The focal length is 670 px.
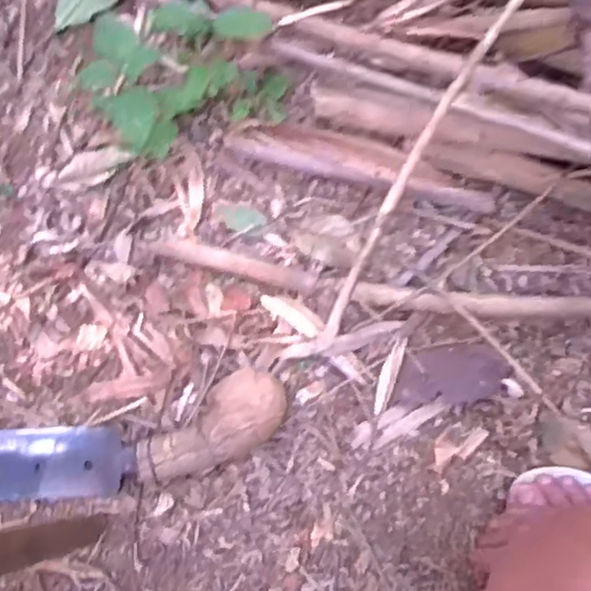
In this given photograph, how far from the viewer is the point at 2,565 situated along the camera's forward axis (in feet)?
1.376

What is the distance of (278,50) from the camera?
0.714m

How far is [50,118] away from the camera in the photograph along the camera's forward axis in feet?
2.470

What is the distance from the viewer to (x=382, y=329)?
2.260 feet

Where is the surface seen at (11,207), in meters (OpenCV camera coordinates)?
(-0.315, -0.095, 0.727)

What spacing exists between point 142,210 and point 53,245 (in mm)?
102

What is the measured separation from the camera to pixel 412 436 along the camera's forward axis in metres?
0.665

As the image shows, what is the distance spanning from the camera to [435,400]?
2.173 feet

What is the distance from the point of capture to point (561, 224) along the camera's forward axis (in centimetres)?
72.6

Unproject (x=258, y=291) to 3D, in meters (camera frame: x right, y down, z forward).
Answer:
(-0.042, 0.000, 0.700)

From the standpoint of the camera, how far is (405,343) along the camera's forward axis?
0.669 m

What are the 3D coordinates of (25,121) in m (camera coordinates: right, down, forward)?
(-0.303, -0.189, 0.751)

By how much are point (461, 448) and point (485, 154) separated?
0.283 meters

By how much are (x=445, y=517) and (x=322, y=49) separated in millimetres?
471

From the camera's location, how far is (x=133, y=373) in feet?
2.208

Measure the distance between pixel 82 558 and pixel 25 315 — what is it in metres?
0.262

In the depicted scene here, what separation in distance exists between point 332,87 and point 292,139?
61 millimetres

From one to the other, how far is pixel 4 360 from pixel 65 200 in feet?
0.607
